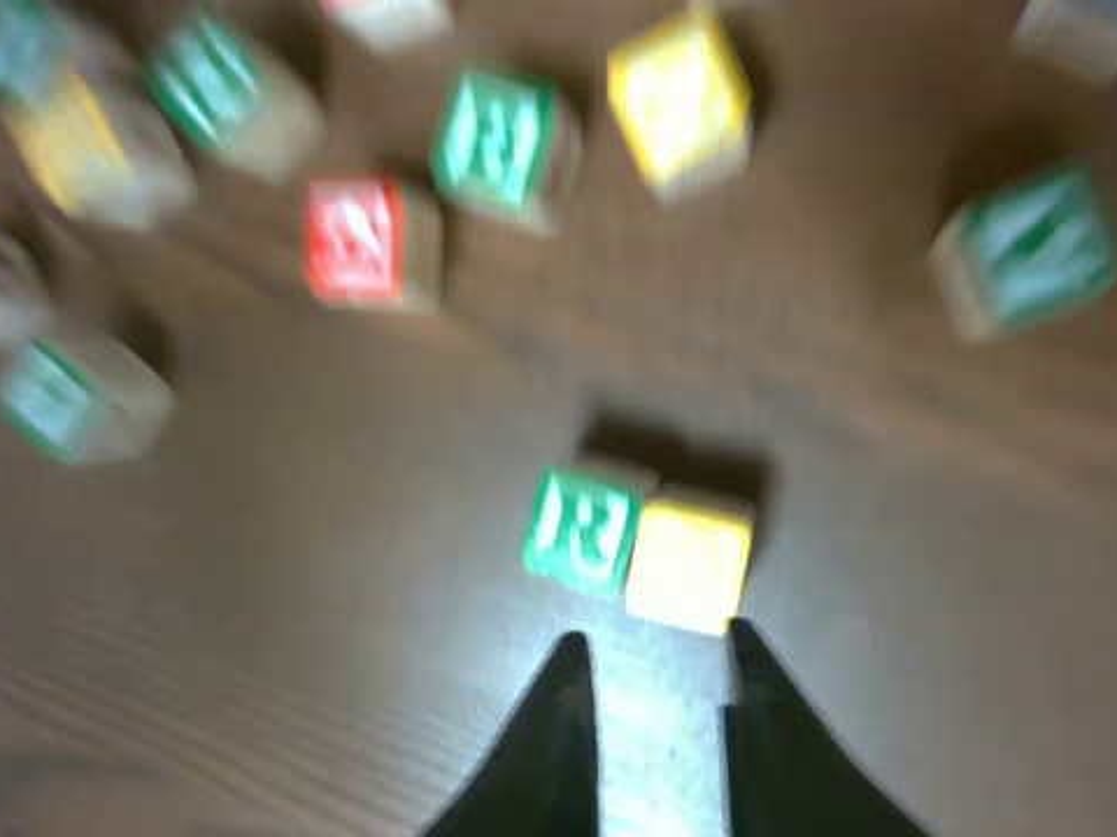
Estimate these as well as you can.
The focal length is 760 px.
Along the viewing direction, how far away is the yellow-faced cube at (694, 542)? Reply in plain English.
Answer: In camera coordinates, the yellow-faced cube at (694, 542) has a depth of 20.3 cm.
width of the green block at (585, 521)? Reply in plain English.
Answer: The green block at (585, 521) is roughly 2.9 cm across.
